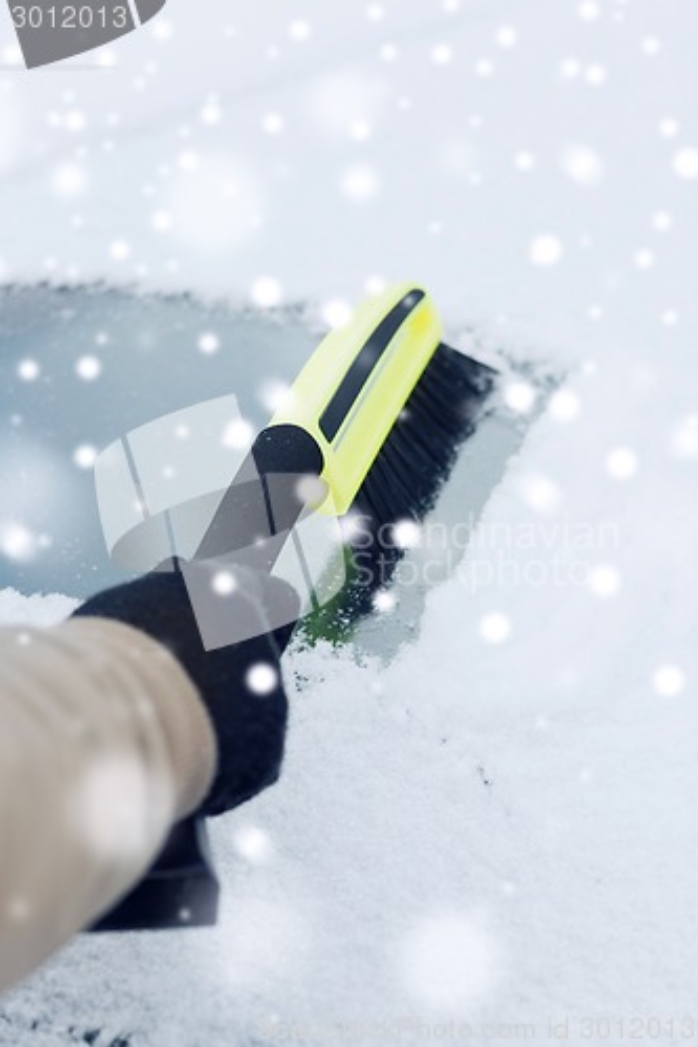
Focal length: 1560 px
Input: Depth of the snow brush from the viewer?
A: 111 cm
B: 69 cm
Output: A
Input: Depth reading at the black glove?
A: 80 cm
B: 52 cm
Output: A
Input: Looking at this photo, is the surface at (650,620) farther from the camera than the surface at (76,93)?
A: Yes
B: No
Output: B
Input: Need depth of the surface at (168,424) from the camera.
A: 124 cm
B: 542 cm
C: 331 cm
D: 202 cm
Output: A
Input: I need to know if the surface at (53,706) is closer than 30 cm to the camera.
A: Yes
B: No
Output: B
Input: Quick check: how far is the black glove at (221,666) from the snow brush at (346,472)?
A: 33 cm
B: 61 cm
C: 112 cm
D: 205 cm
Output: A
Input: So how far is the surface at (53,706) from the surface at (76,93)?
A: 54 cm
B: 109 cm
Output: B
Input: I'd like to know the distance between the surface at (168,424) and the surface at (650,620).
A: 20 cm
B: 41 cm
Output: B
